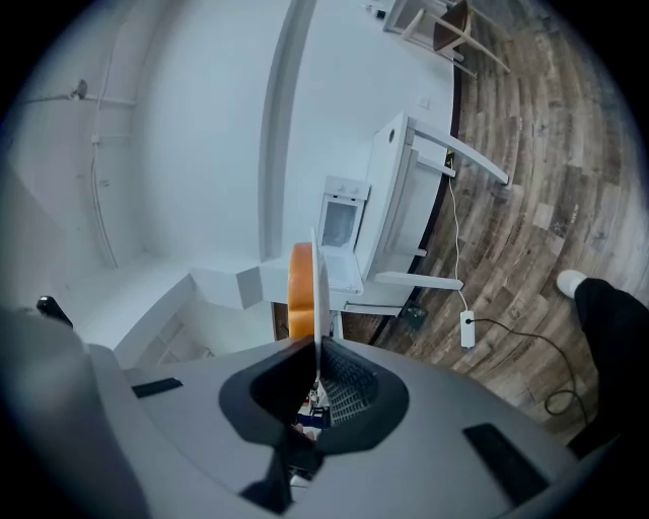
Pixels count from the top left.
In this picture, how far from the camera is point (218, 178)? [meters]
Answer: around 0.924 m
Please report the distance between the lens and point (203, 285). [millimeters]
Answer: around 1165 mm
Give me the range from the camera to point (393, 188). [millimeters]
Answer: around 570 mm
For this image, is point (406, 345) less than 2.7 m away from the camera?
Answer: yes
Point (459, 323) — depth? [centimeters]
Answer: around 80.2 cm
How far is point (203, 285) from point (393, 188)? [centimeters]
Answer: around 159.8 cm
